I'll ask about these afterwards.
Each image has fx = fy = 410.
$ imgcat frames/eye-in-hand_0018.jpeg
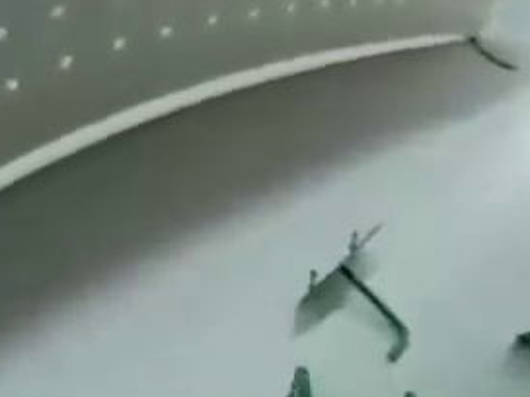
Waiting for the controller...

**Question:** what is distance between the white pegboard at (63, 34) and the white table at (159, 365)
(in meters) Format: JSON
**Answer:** {"result_m": 0.142}

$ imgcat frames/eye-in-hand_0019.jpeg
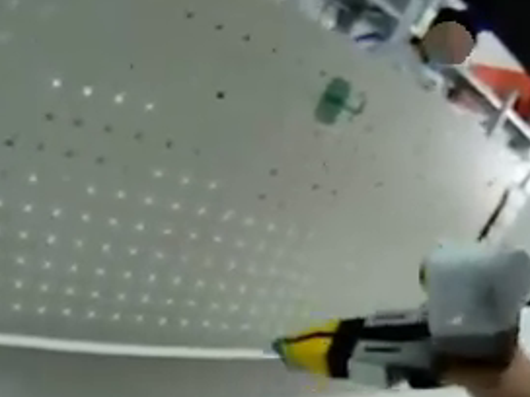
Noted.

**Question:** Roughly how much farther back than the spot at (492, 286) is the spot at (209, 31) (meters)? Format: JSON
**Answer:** {"result_m": 0.094}

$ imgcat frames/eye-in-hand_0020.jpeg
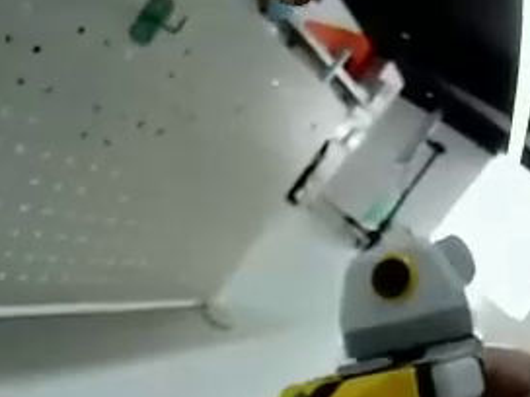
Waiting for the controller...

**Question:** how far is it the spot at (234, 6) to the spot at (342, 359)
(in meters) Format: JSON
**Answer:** {"result_m": 0.654}

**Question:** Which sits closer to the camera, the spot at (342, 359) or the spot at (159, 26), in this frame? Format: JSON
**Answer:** {"result": "spot at (159, 26)"}

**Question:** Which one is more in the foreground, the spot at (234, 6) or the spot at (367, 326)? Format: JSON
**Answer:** {"result": "spot at (367, 326)"}

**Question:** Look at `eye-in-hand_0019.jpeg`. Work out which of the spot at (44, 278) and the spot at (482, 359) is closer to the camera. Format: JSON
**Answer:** {"result": "spot at (482, 359)"}

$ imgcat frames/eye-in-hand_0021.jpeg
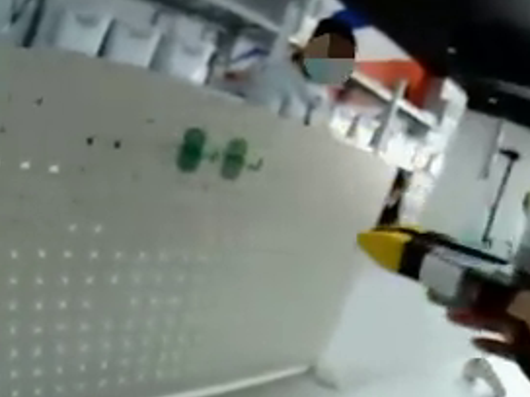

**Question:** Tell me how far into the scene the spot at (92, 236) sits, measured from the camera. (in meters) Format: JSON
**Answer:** {"result_m": 0.356}

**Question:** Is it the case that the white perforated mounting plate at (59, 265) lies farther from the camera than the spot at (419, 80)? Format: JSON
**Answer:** {"result": false}

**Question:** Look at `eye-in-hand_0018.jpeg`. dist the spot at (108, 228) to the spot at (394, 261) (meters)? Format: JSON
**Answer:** {"result_m": 0.122}

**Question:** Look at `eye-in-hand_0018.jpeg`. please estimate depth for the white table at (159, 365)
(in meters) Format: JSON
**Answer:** {"result_m": 0.130}

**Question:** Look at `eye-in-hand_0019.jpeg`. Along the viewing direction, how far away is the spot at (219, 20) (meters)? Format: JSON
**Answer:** {"result_m": 0.303}

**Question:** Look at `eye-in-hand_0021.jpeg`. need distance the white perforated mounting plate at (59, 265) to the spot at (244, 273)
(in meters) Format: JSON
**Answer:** {"result_m": 0.225}

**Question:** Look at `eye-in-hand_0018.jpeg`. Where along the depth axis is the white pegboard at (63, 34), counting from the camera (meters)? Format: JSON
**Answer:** {"result_m": 0.155}

